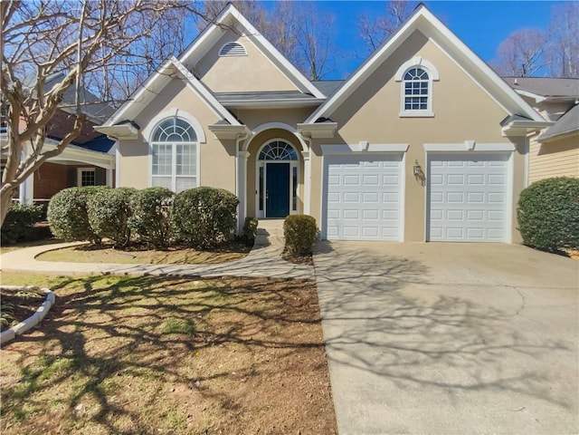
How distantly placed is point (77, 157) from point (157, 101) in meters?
6.08

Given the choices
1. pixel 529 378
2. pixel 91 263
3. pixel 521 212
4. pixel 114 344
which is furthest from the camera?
pixel 521 212

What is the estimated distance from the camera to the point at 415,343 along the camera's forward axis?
3.69m

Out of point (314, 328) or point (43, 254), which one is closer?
point (314, 328)

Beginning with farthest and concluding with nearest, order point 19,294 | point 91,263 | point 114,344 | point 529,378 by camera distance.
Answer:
point 91,263 > point 19,294 > point 114,344 > point 529,378

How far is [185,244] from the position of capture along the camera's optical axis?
30.8ft

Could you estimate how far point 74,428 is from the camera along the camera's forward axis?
246cm

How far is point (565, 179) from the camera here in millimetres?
8406

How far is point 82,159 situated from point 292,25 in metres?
16.1

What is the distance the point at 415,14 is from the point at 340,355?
32.2 feet

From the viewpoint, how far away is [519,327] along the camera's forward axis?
4066mm

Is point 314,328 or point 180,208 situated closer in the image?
point 314,328

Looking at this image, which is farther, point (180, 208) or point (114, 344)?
point (180, 208)

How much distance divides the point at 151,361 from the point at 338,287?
3.28m

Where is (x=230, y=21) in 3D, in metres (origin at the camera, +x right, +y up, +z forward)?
(-2.13, 7.03, 11.69)

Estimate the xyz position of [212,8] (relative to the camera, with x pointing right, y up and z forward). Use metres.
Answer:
(-2.82, 7.59, 11.85)

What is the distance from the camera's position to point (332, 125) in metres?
9.51

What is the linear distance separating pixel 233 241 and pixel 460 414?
26.2 feet

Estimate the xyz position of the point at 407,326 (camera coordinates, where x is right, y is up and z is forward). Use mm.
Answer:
(1489, -1374, 4105)

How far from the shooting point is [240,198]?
410 inches

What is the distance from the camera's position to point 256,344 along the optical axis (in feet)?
12.1

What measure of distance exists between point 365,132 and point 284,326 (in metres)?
7.33

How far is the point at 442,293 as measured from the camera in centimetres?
534
